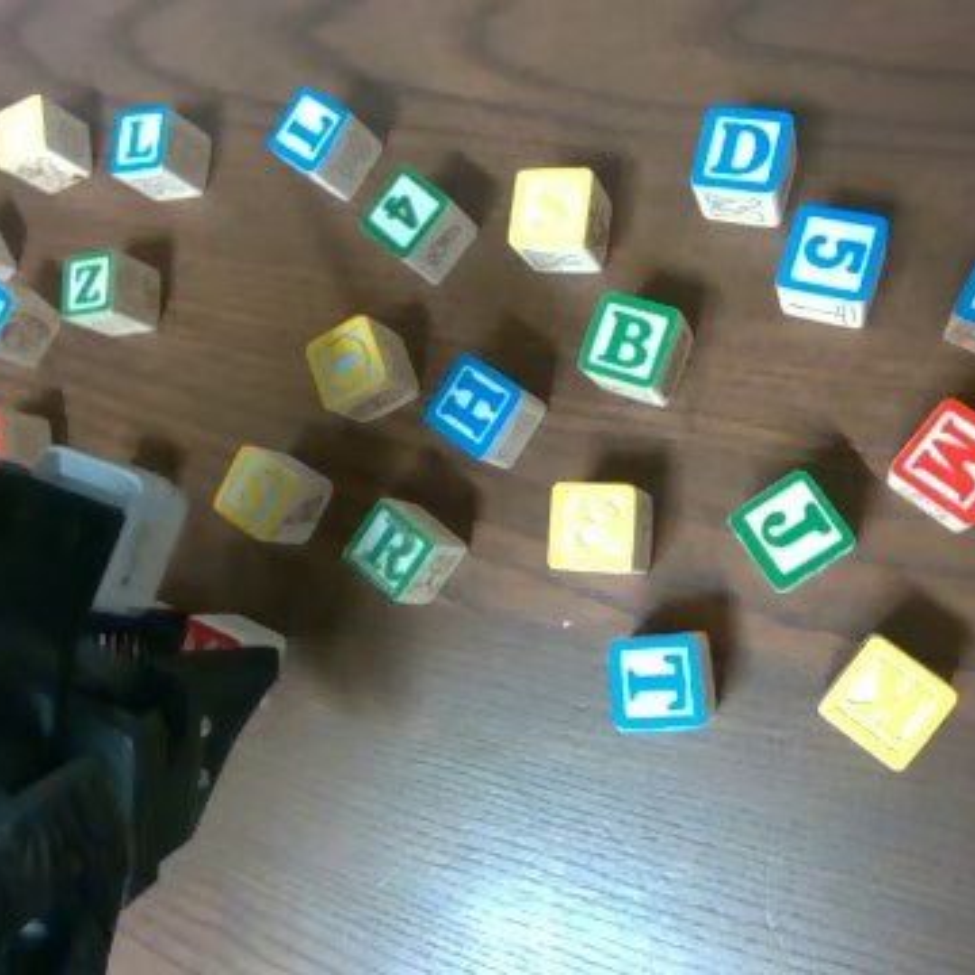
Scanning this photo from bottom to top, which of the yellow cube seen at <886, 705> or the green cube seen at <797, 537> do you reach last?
the green cube
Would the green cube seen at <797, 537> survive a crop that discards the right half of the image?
no
